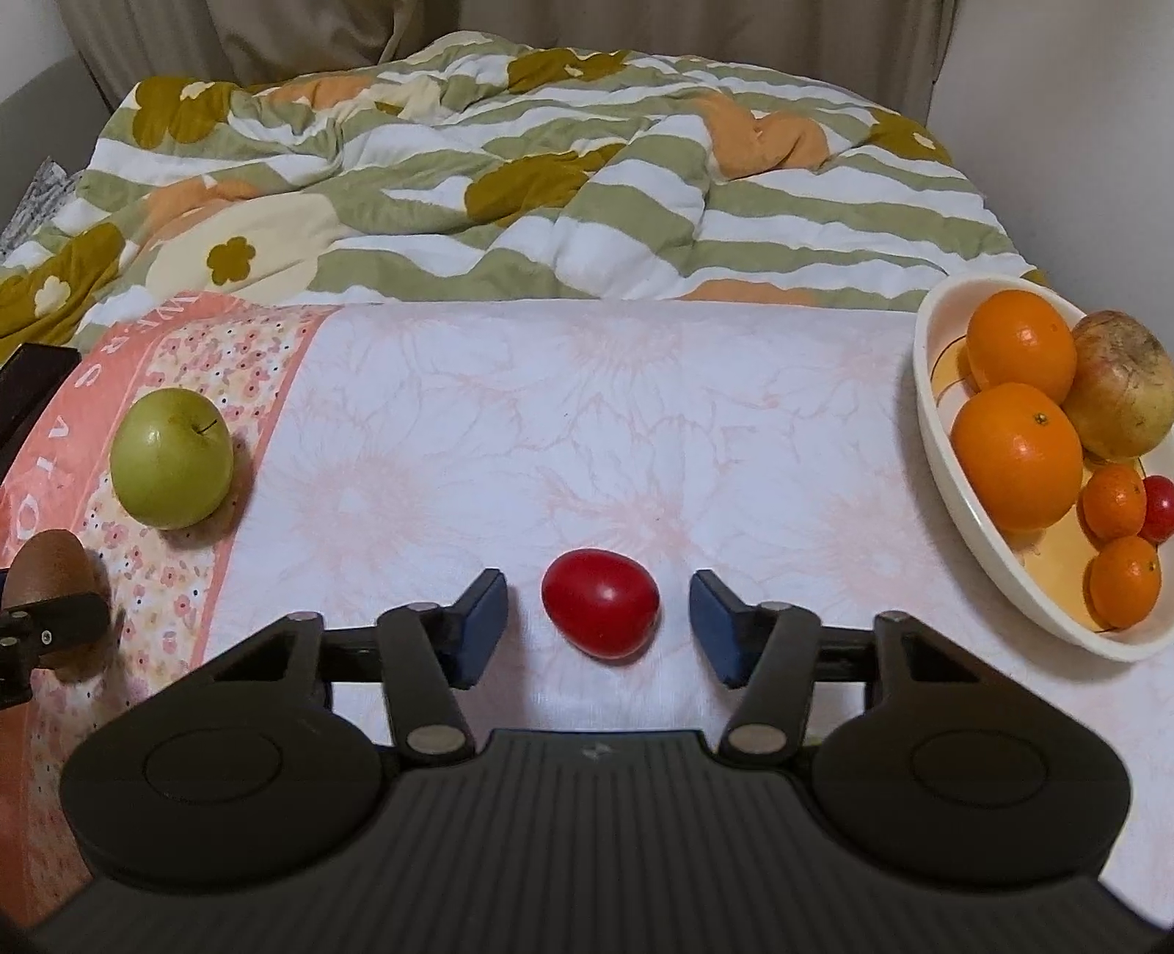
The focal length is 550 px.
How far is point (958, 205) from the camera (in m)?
0.60
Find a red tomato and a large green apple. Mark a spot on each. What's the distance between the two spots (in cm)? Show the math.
Red tomato: at (601, 597), depth ≈ 13.1 cm
Large green apple: at (173, 442), depth ≈ 15.0 cm
Gap in the image plane ≈ 15.3 cm
Depth gap = 15.0 - 13.1 = 1.9 cm
Distance = √(gap in the image plane² + depth gap²) = √(15.3² + 1.9²) = 15.4 cm
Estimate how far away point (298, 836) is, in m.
0.04
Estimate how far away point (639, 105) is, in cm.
71.9
